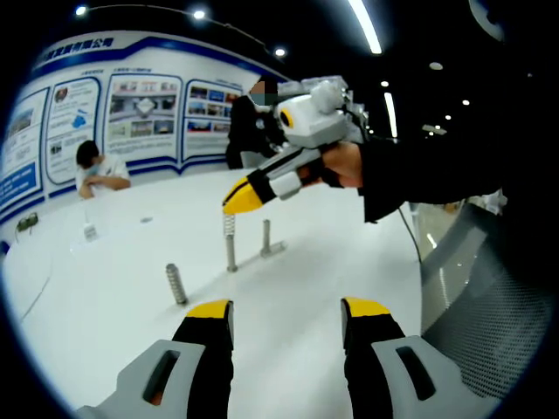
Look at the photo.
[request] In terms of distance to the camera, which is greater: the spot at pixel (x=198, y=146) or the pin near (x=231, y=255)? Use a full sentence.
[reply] Comparing the pin near (x=231, y=255) and the spot at pixel (x=198, y=146), the more distant object is the spot at pixel (x=198, y=146).
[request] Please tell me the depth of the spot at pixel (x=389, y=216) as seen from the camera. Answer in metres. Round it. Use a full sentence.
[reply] The estimated depth of the spot at pixel (x=389, y=216) from the camera is 0.54 metres.
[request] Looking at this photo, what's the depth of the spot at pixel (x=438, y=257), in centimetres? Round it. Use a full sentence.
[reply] From the lens, the spot at pixel (x=438, y=257) is about 25 centimetres away.
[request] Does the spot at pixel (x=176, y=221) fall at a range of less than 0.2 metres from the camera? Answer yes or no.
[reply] No
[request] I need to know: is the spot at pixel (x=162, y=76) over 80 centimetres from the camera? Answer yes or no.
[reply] Yes
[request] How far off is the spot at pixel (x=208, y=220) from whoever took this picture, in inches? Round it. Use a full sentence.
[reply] In this image, the depth of the spot at pixel (x=208, y=220) is roughly 17 inches.
